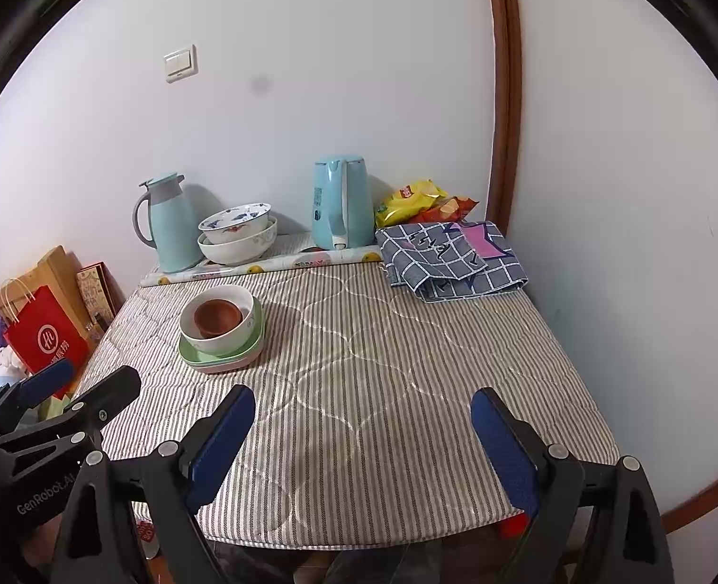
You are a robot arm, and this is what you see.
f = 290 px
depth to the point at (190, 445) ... 0.069 metres.
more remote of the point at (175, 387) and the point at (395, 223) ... The point at (395, 223).
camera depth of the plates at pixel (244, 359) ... 0.381 metres.
